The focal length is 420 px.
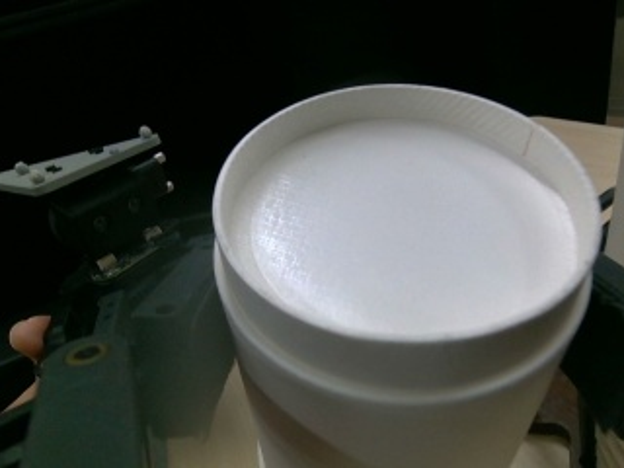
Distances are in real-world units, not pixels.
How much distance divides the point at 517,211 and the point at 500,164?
0.01 m

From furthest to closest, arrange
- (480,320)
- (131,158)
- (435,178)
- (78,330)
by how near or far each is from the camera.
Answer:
(131,158)
(78,330)
(435,178)
(480,320)

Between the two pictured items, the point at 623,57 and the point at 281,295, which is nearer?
the point at 281,295

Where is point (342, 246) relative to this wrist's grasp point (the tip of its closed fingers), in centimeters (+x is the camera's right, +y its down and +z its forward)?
(-1.4, -0.6, -4.0)

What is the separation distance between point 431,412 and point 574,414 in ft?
0.69

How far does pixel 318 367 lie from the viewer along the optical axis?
0.06 meters

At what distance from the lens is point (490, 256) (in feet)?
0.22

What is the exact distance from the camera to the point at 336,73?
1226 millimetres

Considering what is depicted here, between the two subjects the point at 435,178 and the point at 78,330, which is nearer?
the point at 435,178

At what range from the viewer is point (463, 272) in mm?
66

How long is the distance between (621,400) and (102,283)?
8.45 inches

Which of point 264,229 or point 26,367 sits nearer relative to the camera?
point 264,229

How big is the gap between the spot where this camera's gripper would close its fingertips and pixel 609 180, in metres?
0.42

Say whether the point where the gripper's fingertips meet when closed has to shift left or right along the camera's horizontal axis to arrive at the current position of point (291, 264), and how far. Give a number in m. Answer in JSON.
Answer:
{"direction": "left", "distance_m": 0.022}

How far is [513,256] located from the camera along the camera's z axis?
6.6 cm

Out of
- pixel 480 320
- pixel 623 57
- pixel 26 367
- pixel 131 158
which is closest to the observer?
pixel 480 320

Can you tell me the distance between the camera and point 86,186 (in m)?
0.22

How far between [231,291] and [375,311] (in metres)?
0.02

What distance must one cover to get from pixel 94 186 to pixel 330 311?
0.19 m

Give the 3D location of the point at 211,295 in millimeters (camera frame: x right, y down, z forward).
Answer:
(-18, 11, 77)

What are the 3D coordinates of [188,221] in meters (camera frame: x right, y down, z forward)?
(-0.071, -0.007, 0.253)

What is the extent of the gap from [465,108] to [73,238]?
0.20 m

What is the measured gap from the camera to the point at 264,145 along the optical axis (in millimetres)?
85

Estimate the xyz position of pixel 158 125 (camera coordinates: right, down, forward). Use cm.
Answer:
(-38.1, -27.2, 109.8)

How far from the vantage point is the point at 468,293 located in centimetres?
6.3

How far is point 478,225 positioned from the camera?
2.81 inches

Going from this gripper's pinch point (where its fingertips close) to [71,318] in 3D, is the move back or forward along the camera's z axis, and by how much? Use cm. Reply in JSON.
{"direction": "forward", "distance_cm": 8.7}
